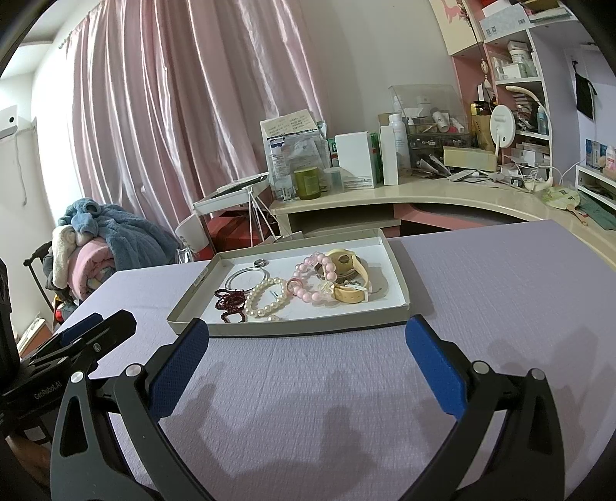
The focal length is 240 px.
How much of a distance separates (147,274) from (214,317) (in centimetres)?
32.7

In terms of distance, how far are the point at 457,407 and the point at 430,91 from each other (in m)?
1.181

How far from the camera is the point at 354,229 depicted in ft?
2.410

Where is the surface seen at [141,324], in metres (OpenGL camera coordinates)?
(-0.276, -0.123, -0.311)

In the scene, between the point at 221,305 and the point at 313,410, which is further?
the point at 221,305

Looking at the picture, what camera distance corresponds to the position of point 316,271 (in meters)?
0.345

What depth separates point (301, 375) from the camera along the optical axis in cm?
19.9

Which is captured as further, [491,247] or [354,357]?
[491,247]

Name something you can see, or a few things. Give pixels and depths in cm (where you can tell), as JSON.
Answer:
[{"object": "small ring", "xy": [260, 263]}, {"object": "white pearl bracelet", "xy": [266, 298]}, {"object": "yellow watch", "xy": [348, 278], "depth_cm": 31.9}, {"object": "dark red bead necklace", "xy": [230, 301]}, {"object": "shallow grey cardboard tray", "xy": [295, 327], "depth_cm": 23.6}, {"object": "cluttered cream desk", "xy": [423, 192], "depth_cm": 62.9}]

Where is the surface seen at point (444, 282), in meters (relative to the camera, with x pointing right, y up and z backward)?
(0.173, -0.040, -0.265)

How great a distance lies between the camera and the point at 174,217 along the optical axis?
1115 millimetres

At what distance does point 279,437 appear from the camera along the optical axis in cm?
14.5

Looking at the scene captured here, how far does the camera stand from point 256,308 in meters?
0.301

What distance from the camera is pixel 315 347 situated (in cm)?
22.7

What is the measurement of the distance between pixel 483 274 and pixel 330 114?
3.054 ft

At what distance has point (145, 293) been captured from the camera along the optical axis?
40.4 centimetres

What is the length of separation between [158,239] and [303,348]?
1.195 meters

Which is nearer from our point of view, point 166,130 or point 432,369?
point 432,369
